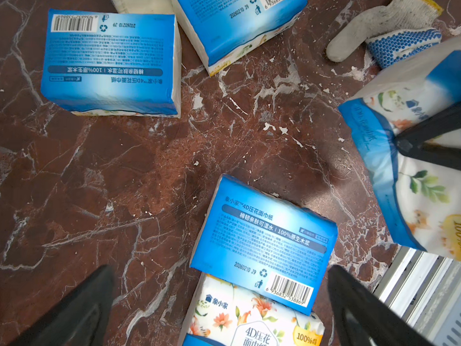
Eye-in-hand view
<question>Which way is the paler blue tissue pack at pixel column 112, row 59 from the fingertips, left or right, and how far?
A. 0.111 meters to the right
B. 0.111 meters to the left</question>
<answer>B.</answer>
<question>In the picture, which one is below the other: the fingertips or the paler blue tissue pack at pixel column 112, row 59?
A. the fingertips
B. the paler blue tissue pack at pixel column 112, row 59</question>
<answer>A.</answer>
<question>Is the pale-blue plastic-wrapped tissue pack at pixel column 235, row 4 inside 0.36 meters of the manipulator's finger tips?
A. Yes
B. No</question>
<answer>A.</answer>
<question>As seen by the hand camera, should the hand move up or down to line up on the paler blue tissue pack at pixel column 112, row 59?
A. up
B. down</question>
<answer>A.</answer>
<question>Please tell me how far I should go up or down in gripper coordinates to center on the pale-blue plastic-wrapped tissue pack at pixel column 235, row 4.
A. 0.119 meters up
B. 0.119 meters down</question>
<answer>A.</answer>
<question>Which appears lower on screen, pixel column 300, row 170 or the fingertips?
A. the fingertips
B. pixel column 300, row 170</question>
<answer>A.</answer>
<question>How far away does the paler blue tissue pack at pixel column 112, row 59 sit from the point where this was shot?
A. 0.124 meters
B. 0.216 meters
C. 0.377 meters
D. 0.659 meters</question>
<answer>B.</answer>
